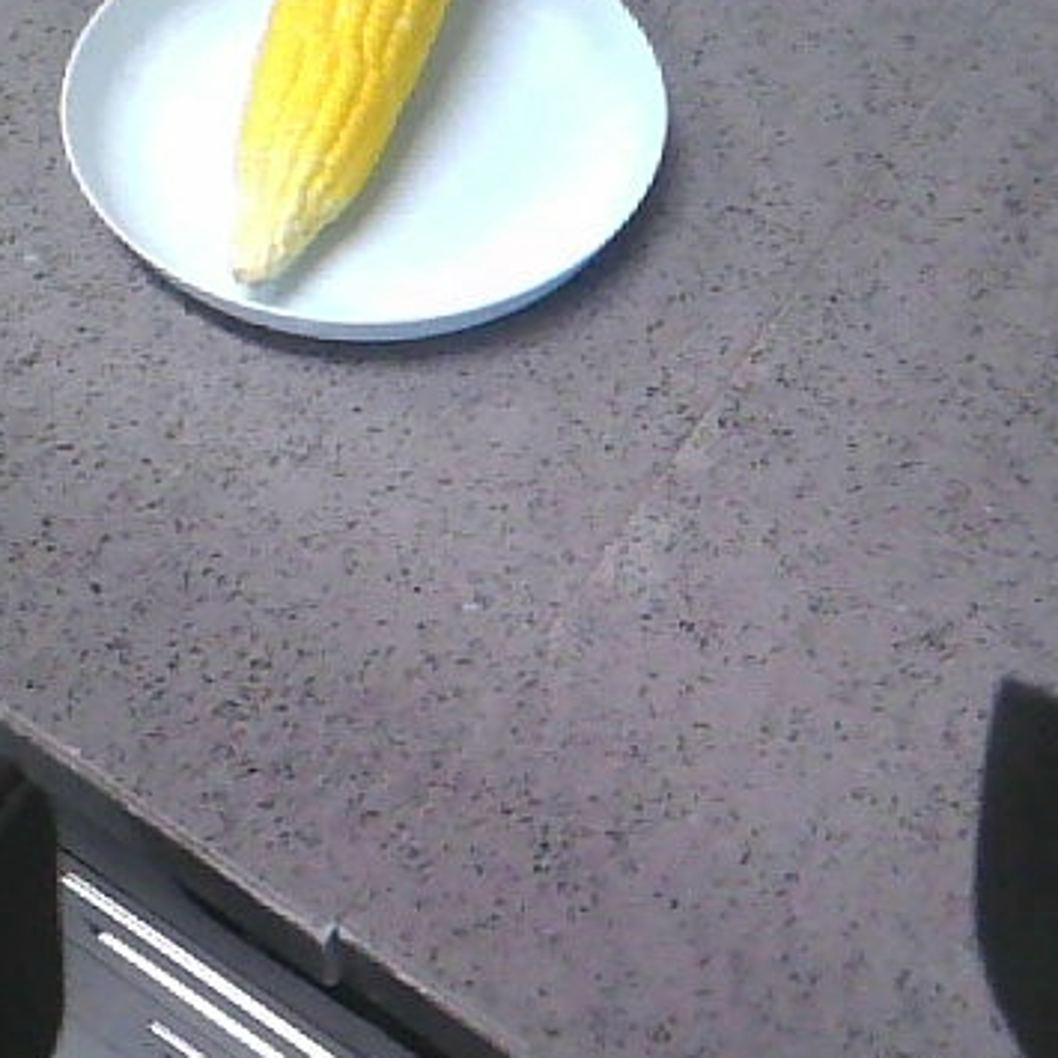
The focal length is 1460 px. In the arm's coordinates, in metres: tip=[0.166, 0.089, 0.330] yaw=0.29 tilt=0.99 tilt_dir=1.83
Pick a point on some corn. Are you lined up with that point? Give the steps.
Corn: pixel (365, 10)
Going straight down, the gripper lands: below the image
Error right in the image ~ -0.036 m
Error up in the image ~ 0.313 m
Image right, in the arm's axes = (cos(yaw), sin(yaw)) = (cos(0.29), sin(0.29)) = (0.958, 0.286)
Image up, in the arm's axes = (-sin(yaw), cos(yaw)) = (-0.286, 0.958)
Move = error right * image right + error up * image up = -0.036 * (0.958, 0.286) + 0.313 * (-0.286, 0.958) = (-0.124, 0.290) m
Goal = tip + move = (0.166, 0.089) + (-0.124, 0.290) = (0.042, 0.379) m
Length of the move = sqrt((-0.124)**2 + 0.290**2) = 0.315 m
Lined up (within 0.02 m)? 0.315 >= 0.02, so no
